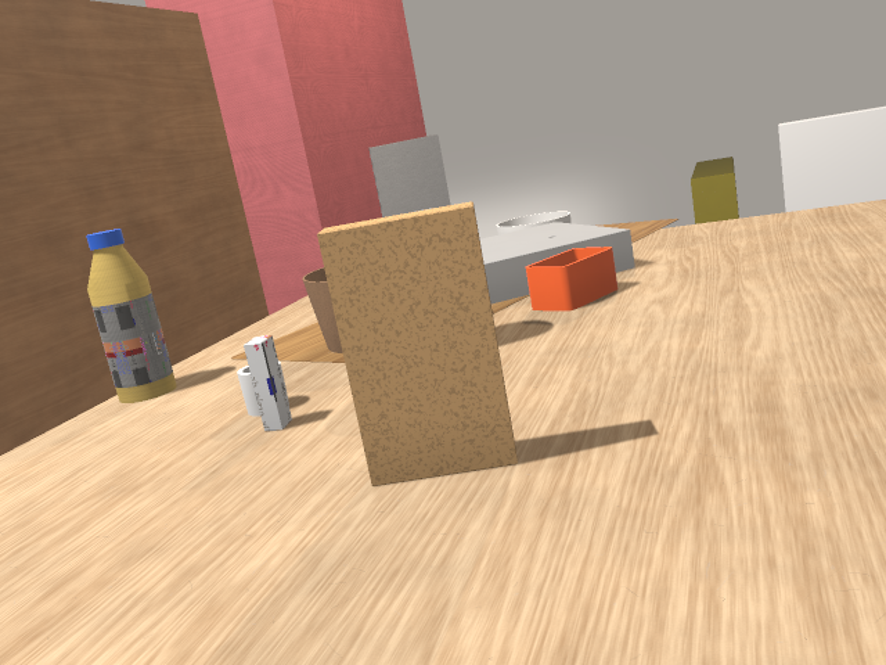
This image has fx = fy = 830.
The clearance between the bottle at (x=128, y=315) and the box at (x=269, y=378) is 8 in.
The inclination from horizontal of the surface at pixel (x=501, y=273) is 90 deg.
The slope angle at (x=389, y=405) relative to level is 90 deg.
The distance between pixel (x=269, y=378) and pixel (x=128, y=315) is 9 in.
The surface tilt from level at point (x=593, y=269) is 90 deg.
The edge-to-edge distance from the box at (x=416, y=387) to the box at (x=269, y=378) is 5 in.
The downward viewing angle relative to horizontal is 13 deg.
